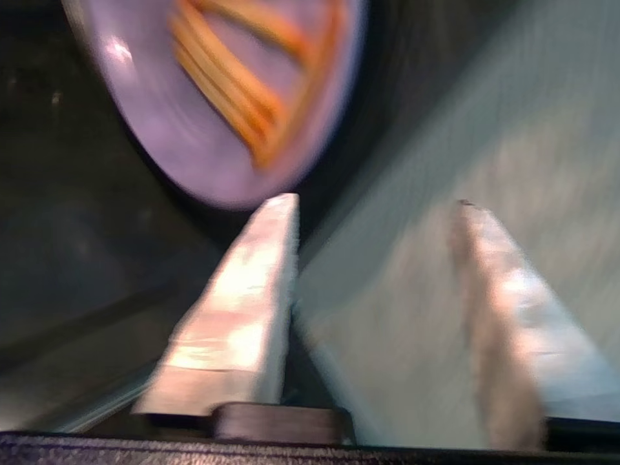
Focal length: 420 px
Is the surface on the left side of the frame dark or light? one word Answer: Dark
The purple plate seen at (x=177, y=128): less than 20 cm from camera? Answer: no
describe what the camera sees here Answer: A blurry wrist-camera view shows two silvery gripper fingers, with a purple plate holding orange stick-like pieces at the top and a dark surface beside a grey-green one.
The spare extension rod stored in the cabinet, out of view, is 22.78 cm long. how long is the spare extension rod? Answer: The spare extension rod is 22.78 cm long.
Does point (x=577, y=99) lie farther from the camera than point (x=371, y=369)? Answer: no
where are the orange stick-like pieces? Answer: on the purple plate
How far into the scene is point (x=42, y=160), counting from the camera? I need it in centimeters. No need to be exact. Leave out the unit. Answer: 30
